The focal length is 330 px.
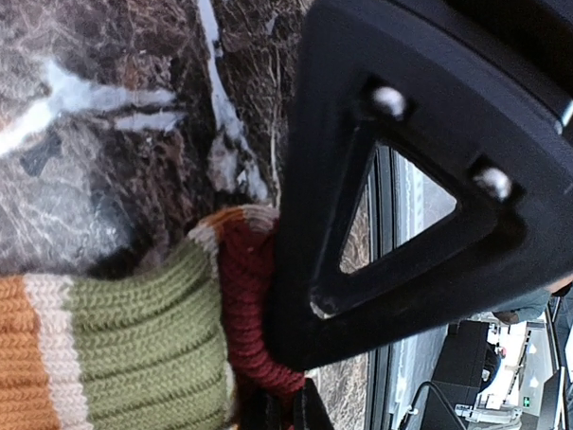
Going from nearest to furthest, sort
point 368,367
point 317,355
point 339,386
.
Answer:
point 317,355 → point 339,386 → point 368,367

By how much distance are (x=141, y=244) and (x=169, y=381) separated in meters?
0.028

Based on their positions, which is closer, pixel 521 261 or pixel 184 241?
pixel 521 261

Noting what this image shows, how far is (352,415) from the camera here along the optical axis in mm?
174

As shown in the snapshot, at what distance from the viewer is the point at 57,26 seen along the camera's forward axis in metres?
0.041

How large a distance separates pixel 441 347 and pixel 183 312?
679 mm

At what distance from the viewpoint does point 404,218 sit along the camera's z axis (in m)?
0.219

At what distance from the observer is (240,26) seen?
81 millimetres

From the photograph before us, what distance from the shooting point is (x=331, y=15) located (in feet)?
0.143

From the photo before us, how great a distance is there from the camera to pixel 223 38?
0.076 metres

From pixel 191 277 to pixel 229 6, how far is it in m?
0.072

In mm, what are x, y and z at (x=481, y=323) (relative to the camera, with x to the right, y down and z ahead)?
(461, 253, 643)

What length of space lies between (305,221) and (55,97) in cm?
5.2

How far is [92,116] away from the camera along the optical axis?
0.166 feet

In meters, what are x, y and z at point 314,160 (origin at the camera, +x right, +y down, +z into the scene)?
(0.005, -0.009, 0.056)

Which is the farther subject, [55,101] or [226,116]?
[226,116]

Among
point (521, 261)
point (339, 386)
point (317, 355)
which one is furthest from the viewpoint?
point (339, 386)

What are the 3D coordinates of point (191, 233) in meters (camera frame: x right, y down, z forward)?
(-0.021, 0.004, 0.071)

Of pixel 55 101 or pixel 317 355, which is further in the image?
pixel 317 355

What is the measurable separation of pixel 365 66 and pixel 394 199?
0.555 feet

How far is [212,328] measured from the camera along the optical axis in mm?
66

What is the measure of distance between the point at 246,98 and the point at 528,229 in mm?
74

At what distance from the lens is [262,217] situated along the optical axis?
0.084 m
